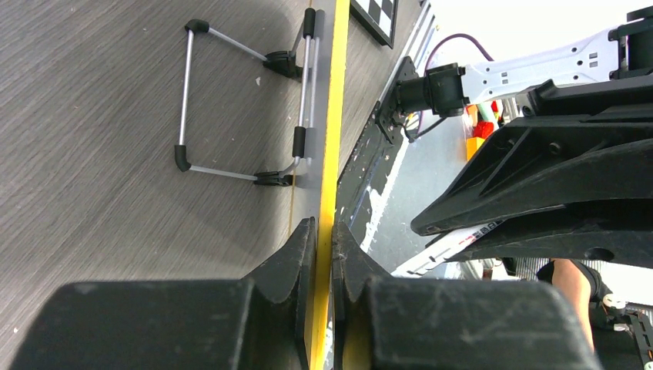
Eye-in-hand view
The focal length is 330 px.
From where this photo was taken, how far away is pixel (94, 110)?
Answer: The range from the camera to pixel (94, 110) is 27.2 centimetres.
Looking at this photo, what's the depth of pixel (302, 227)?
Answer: Pixel (302, 227) is at a depth of 13.0 centimetres.
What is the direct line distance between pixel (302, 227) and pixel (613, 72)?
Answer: Measured point to point, pixel (302, 227) and pixel (613, 72) are 47.2 centimetres apart.
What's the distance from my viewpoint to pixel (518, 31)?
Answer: Seen from the camera, pixel (518, 31) lies at a depth of 77.2 centimetres.
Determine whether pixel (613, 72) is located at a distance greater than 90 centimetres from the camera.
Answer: No.
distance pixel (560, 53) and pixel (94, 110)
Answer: Straight-line distance, pixel (560, 53) to pixel (94, 110): 53.7 centimetres.
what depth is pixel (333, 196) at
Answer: Pixel (333, 196) lies at roughly 13.3 centimetres from the camera.
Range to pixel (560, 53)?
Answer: Pixel (560, 53) is at a depth of 43.2 centimetres.
